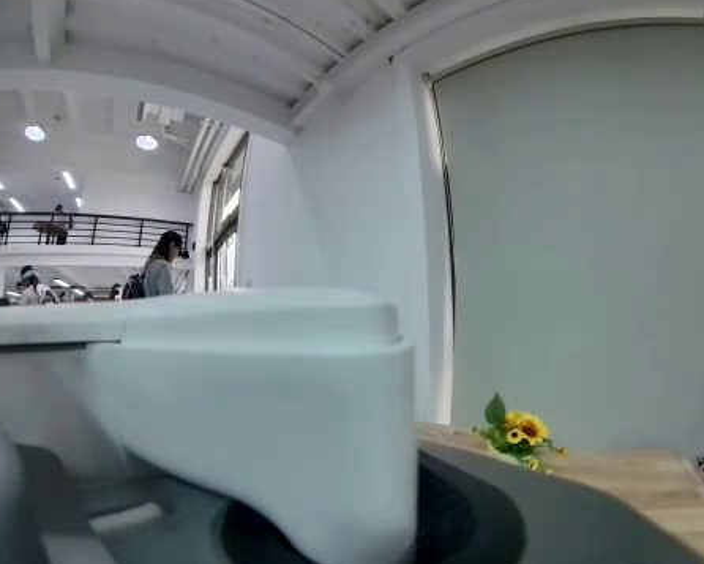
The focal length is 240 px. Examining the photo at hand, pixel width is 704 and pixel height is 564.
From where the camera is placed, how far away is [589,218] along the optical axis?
0.646 meters

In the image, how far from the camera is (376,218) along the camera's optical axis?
3.922 ft

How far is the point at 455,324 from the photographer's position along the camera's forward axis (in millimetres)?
1019

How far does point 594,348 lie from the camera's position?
0.590m

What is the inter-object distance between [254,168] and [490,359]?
118.04 inches

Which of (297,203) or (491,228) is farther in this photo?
(297,203)

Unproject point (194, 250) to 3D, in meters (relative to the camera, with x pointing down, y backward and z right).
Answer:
(-0.890, -5.694, -4.018)

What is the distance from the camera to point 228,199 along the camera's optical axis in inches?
185.98

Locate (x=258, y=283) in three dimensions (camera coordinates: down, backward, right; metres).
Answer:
(0.002, -2.240, -0.896)

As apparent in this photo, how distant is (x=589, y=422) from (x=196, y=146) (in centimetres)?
737.2

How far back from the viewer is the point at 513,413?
43.6cm

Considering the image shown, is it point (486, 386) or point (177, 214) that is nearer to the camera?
point (486, 386)

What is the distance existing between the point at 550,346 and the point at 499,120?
3.470 ft

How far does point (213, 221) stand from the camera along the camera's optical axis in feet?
17.918

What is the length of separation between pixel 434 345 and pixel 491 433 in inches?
19.32

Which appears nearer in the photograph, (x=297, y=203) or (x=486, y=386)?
(x=486, y=386)

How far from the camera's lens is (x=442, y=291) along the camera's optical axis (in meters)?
1.020

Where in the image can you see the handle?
(253, 389)
